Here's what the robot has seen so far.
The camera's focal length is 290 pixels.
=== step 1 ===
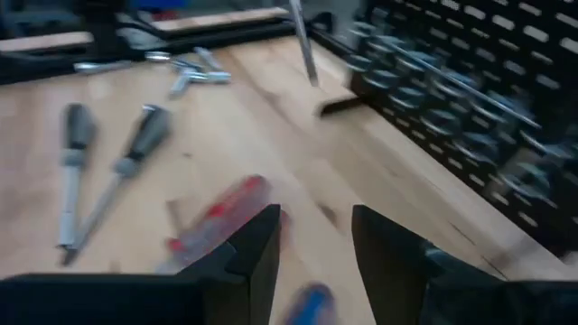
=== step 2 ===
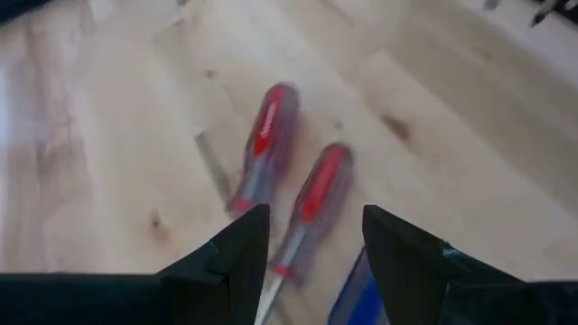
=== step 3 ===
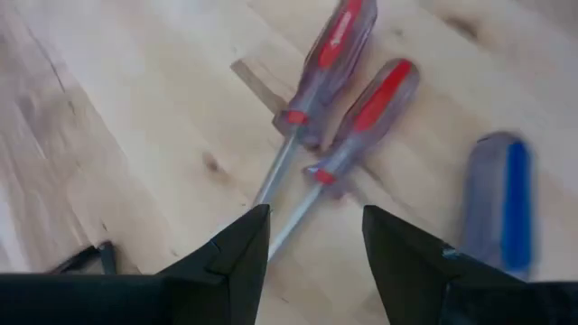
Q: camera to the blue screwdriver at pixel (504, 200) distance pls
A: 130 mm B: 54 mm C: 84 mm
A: A
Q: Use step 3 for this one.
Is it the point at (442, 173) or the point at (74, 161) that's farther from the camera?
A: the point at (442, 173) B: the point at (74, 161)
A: B
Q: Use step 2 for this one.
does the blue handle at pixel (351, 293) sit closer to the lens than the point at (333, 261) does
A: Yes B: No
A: A
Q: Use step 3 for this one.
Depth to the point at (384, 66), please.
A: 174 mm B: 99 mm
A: A
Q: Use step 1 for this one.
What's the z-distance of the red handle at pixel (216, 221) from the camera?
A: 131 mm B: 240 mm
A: B
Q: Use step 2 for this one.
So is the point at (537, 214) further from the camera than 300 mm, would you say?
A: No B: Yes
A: A
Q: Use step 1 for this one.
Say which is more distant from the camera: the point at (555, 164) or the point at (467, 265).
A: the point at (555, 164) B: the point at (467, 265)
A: A
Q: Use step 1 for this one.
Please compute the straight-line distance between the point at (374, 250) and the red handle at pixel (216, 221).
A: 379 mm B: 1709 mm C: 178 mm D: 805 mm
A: C
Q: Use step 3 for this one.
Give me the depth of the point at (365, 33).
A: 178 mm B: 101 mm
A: A
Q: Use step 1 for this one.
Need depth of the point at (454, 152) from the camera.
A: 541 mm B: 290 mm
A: B
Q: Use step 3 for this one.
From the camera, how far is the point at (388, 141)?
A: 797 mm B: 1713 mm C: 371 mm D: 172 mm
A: D
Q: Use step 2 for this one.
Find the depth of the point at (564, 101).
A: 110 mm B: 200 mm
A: B
